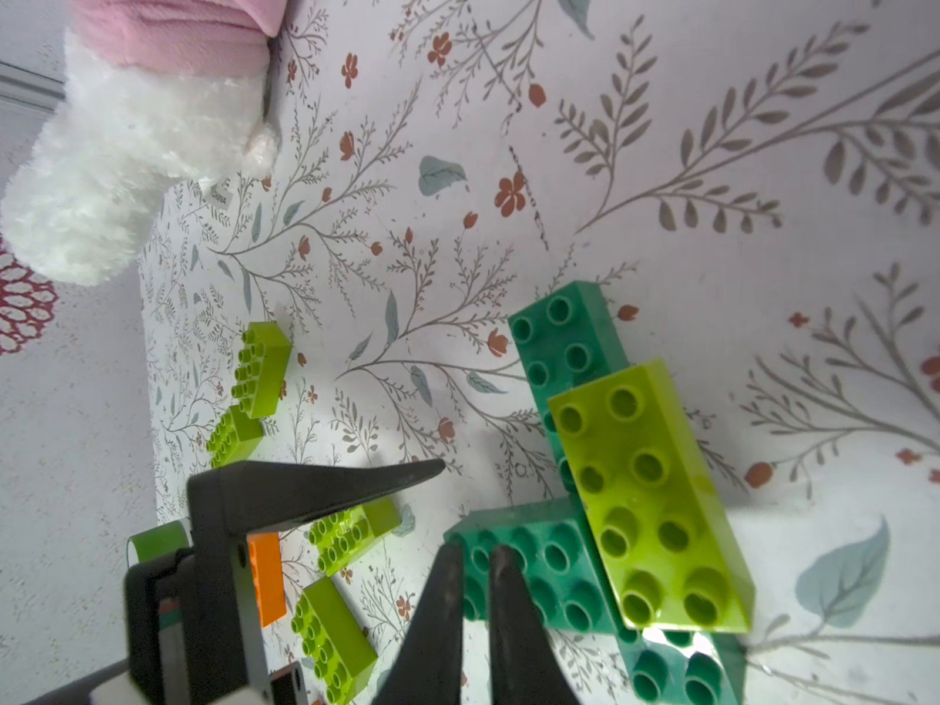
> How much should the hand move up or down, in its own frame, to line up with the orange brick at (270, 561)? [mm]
down by 204
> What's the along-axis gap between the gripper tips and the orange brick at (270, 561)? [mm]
151
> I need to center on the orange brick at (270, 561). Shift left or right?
left
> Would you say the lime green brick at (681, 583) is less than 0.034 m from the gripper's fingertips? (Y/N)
N
